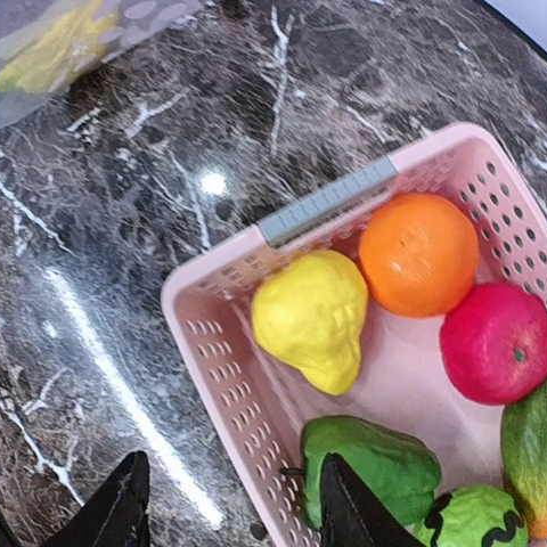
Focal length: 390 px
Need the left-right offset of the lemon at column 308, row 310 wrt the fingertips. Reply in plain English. Taken left-right from the claw, the lemon at column 308, row 310 is located 3.9 centimeters right.
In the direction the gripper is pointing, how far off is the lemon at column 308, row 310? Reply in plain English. Looking down the gripper's axis, the fingertips are behind the lemon at column 308, row 310 by 11.3 centimeters.
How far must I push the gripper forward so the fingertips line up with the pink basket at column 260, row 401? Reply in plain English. The pink basket at column 260, row 401 lies ahead of the gripper tips, along the gripper axis, by 13.2 centimeters.
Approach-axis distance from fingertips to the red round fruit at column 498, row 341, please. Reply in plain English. The approach-axis offset between the TCP and the red round fruit at column 498, row 341 is 8.1 centimeters.
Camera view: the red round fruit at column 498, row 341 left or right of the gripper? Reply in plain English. With respect to the fingers, the red round fruit at column 498, row 341 is located on the right.
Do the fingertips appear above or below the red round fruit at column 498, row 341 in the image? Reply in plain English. In the image, the fingertips are below the red round fruit at column 498, row 341.
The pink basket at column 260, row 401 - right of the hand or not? Yes.
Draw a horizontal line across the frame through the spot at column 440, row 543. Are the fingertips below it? No.
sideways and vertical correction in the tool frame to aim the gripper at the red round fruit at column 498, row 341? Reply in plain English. Aligning the claw with the red round fruit at column 498, row 341 in the gripper's own frame takes 14.3 centimeters right and 2.1 centimeters down.
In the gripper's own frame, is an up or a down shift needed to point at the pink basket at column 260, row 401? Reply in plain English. For pointing at the pink basket at column 260, row 401, the required vertical shift in the gripper frame is down.
